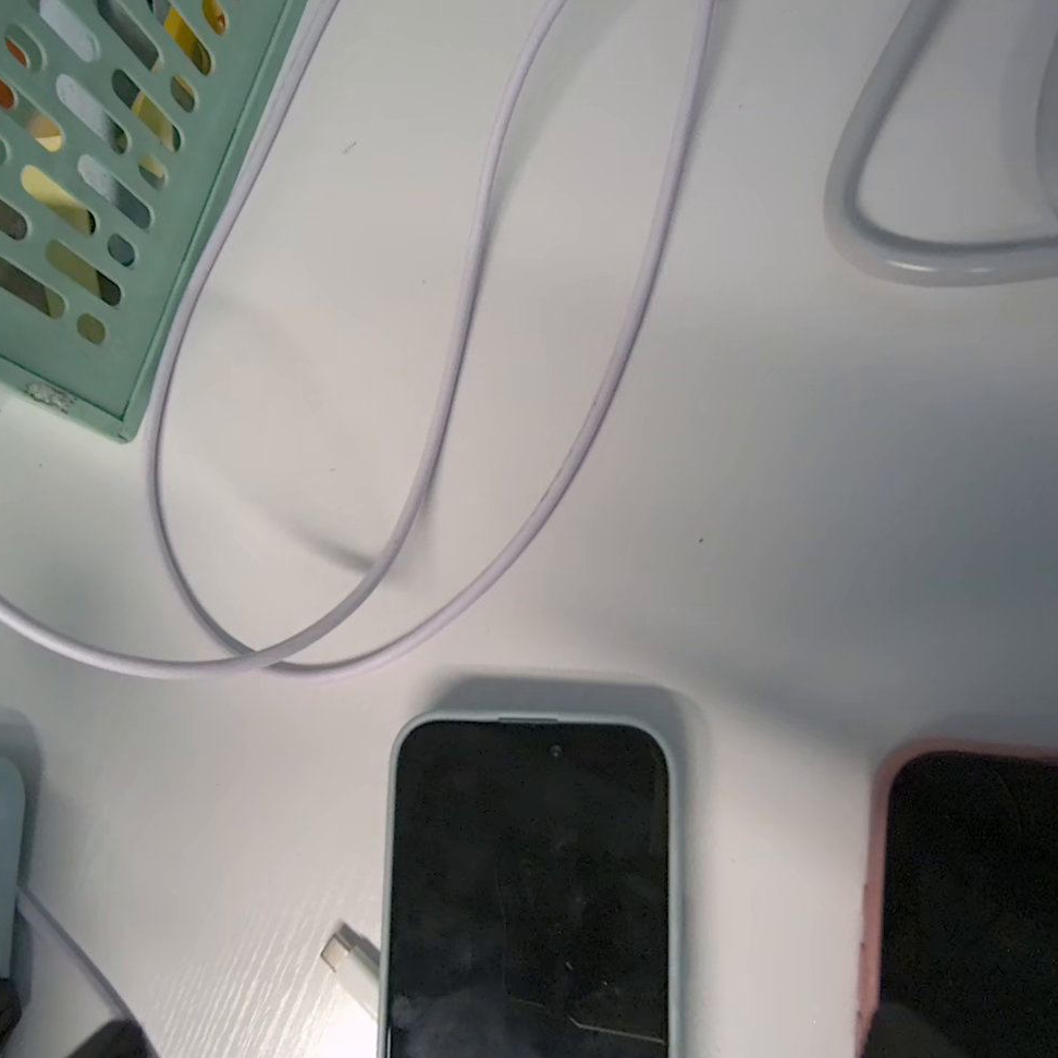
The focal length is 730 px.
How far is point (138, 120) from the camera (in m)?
0.21
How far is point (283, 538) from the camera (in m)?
0.23
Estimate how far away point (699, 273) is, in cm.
19.9
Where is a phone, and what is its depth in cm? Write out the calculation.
Position in the image: (524, 1055)
Edges: (381, 984), (676, 985)
Apparent size = √((676 − 381)² + (985 − 984)²) = 295 px
Actual size ≈ 7.5 cm
Distance = focal length × actual size / apparent size = 730 × 7.5 / 295 = 18.6 cm
